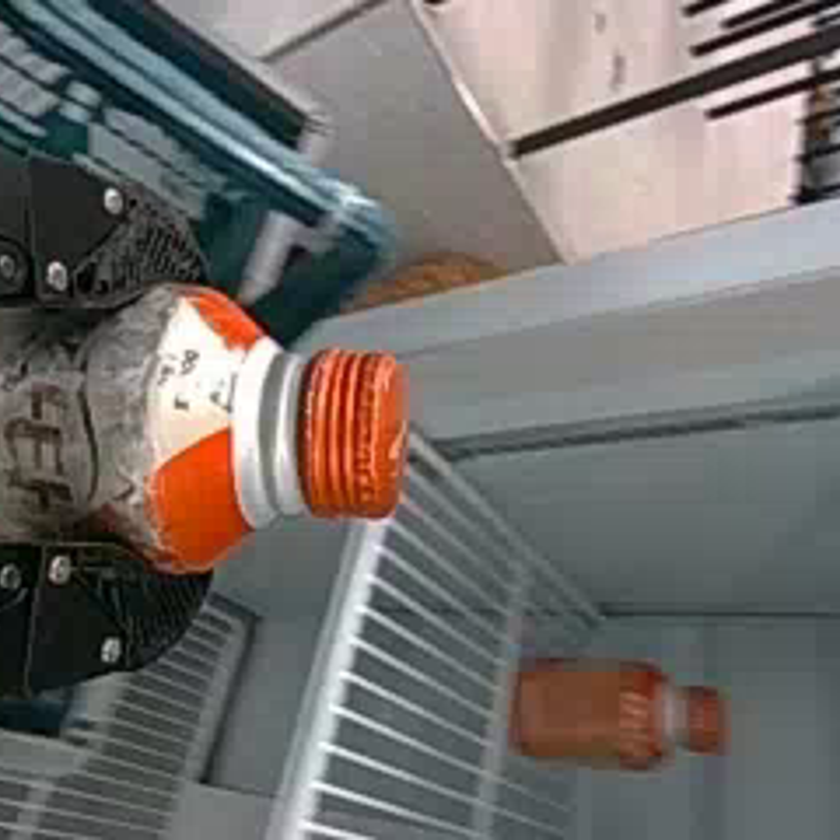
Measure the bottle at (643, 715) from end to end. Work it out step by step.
Actual span: about 12.7 cm
Endpoints: (512, 715), (722, 715)
Apparent span = 722 - 512 = 210 px
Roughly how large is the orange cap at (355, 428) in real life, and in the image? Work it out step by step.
Actual span: about 3.6 cm
Endpoints: (355, 355), (355, 516)
Apparent span = 516 - 355 = 161 px
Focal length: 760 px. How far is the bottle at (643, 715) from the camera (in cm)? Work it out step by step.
Depth = focal length * actual span / apparent span = 760 * 12.7 / 210 = 46.0 cm
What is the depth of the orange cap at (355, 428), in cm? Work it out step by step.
Depth = focal length * actual span / apparent span = 760 * 3.6 / 161 = 17.0 cm
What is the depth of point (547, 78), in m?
1.285
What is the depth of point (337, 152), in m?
1.150
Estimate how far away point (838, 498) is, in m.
0.427
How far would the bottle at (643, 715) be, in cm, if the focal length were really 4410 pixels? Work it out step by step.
Depth = focal length * actual span / apparent span = 4410 * 12.7 / 210 = 266.7 cm
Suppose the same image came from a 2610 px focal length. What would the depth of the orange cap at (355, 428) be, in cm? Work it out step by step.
Depth = focal length * actual span / apparent span = 2610 * 3.6 / 161 = 58.4 cm
